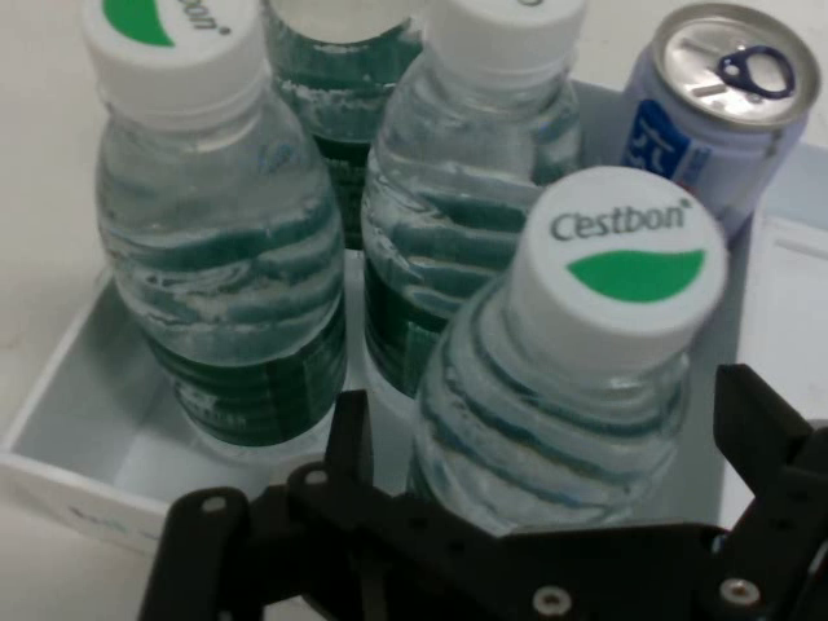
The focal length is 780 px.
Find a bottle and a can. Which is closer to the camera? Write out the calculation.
Bottle: at (553, 397), depth: about 13.8 cm
Can: at (722, 89), depth: about 21.9 cm
Depths: 13.8 < 21.9
Closer: bottle
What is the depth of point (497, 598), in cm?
9.5
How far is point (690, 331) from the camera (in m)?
0.12
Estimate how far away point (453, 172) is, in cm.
18.1
